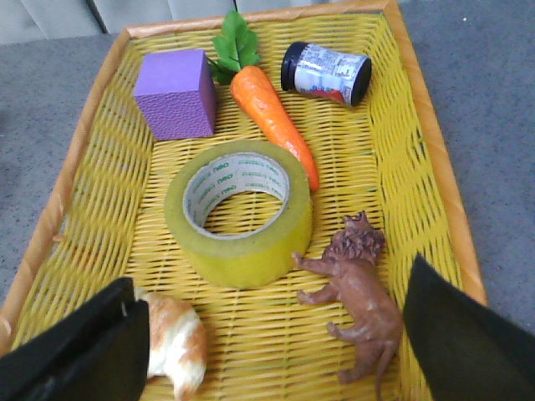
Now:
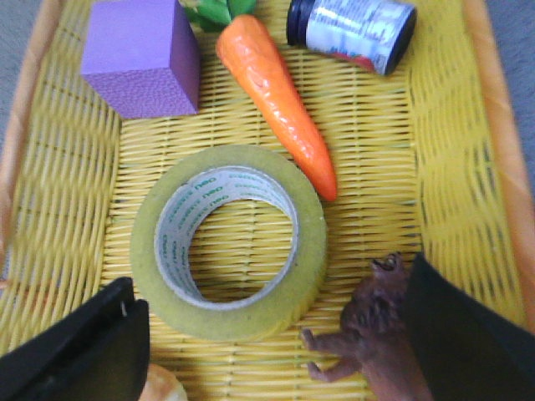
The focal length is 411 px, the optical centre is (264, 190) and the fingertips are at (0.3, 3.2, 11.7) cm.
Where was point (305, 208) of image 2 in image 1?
[294, 174]
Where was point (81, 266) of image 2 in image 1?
[116, 239]
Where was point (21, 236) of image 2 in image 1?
[75, 209]
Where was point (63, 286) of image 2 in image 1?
[102, 252]
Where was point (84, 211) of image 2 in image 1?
[122, 200]
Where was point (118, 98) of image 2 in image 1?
[156, 118]
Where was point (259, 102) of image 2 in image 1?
[260, 120]
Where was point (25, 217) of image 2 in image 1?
[79, 196]
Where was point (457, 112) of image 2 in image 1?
[400, 117]
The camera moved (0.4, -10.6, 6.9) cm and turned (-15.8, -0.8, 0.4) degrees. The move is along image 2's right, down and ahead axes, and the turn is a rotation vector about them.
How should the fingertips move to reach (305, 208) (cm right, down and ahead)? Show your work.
Match in image 1: (294, 174)
Lens distortion: small
Without the rotation = (294, 174) rotated by (15.8, 0.8, -0.4) degrees = (301, 56)
Shift in y = 56 - 208 = -152 px
Pixels from centre = 56 - 190 = -134 px
Depth = (focal length × move down - pixels from centre × move ahead) / shift = (411 × (-10.6) - (-134) × 6.9) / (-152) = (-4356.6 - (-924.6)) / (-152) = -3432 / (-152) = 22.6 cm
Right of the camera = (x - centre x) × depth / focal length = (305 - 264) × 22.6 / 411 = 2.3 cm
Down from the camera = (y - centre y) × depth / focal length = (208 - 190) × 22.6 / 411 = 1.0 cm
Offset = (right, down, depth) - fingertips = (2.3, 1.0, 22.6) - (0.3, 3.2, 11.7) = (2.0, -2.2, 10.9) cm
Would the fingertips close on that exact spot? no
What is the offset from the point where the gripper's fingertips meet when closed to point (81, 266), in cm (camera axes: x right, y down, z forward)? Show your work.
Match in image 1: (116, 239)
Lens distortion: small
Without the rotation = (116, 239) rotated by (15.8, 0.8, -0.4) degrees = (122, 126)
Shift in y = 126 - 266 = -140 px
Pixels from centre = 126 - 190 = -64 px
Depth = (focal length × move down - pixels from centre × move ahead) / shift = (411 × (-10.6) - (-64) × 6.9) / (-140) = (-4356.6 - (-441.6)) / (-140) = -3915 / (-140) = 28.0 cm
Right of the camera = (x - centre x) × depth / focal length = (81 - 264) × 28.0 / 411 = -12.5 cm
Down from the camera = (y - centre y) × depth / focal length = (266 - 190) × 28.0 / 411 = 5.2 cm
Offset = (right, down, depth) - fingertips = (-12.5, 5.2, 28.0) - (0.3, 3.2, 11.7) = (-12.8, 2.0, 16.3) cm
Would the fingertips close on that exact spot? no
